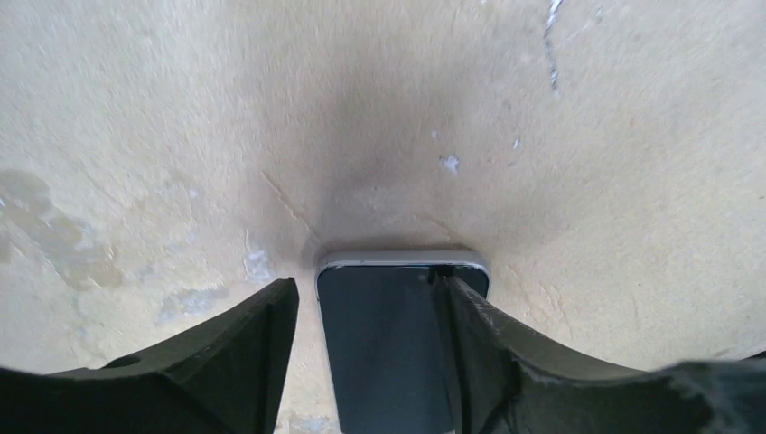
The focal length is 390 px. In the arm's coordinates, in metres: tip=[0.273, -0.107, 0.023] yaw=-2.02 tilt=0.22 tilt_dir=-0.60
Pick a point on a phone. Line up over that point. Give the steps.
Phone: at (373, 284)
Spot straight below the gripper: (368, 277)
Gap right in the picture ≈ 0.002 m
Gap up in the picture ≈ -0.005 m
Picture right, in the arm's axes = (cos(yaw), sin(yaw)) = (cos(-2.02), sin(-2.02)) = (-0.434, -0.901)
Picture up, in the arm's axes = (-sin(yaw), cos(yaw)) = (0.901, -0.434)
Move = gap right · picture right + gap up · picture up = 0.002 · (-0.434, -0.901) + (-0.005) · (0.901, -0.434) = (-0.005, 0.000) m
New position = tip + move = (0.273, -0.107) + (-0.005, 0.000) = (0.268, -0.107) m
Distance to move = √((-0.005)² + 0.000²) = 0.005 m
Lined up before the move (within 0.02 m)? 0.005 < 0.02, so yes
